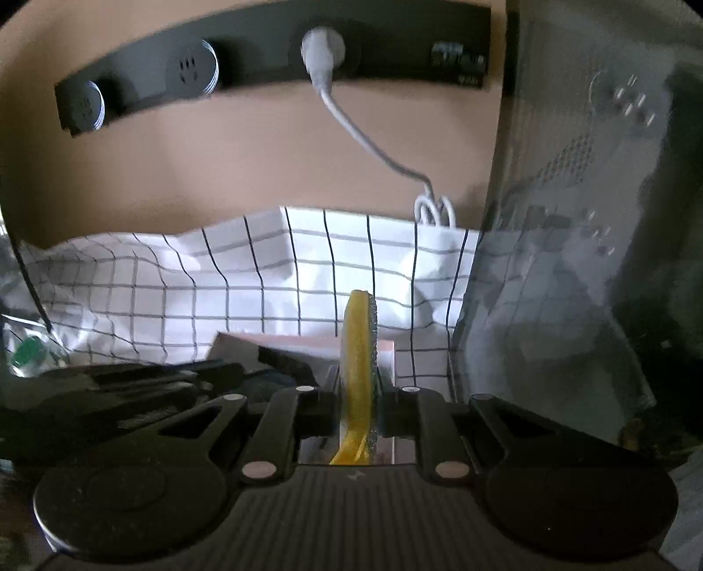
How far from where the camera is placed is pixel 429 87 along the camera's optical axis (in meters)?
0.255

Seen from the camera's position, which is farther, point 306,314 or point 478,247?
point 306,314

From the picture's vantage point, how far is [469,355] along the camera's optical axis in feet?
1.005

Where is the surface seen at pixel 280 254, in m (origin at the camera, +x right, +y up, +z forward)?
(-0.087, 0.046, 0.371)

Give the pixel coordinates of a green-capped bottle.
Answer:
(27,351)

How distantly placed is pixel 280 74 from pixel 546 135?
231mm

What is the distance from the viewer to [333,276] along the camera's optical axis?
14.88 inches

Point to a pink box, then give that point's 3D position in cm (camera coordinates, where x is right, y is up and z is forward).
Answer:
(386,346), at (3.1, -5.3, 32.7)

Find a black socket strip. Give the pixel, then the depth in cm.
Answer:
(264,66), 23.7 cm

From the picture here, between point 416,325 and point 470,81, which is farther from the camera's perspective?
point 416,325

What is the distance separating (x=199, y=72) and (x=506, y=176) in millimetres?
276

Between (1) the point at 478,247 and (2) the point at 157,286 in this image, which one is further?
(2) the point at 157,286

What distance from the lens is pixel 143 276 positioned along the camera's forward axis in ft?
1.241

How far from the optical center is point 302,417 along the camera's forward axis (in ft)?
0.277

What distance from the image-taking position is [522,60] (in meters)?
0.159

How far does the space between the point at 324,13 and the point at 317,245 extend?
243 millimetres

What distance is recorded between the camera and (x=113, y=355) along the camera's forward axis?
1.246ft

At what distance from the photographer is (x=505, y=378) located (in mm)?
229

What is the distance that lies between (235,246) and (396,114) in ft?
0.717

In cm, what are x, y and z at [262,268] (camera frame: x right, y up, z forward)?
(-11.0, 3.0, 37.4)
